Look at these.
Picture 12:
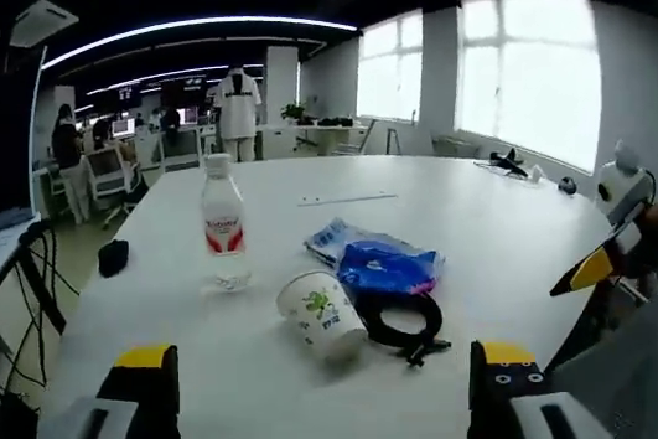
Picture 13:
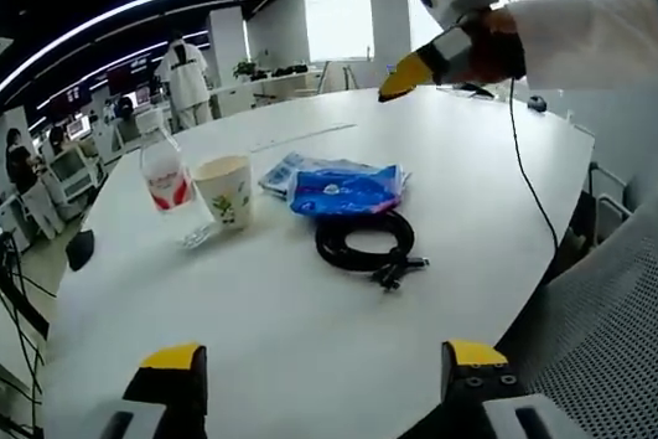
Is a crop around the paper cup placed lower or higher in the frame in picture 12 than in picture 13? Lower.
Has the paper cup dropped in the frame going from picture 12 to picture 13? No.
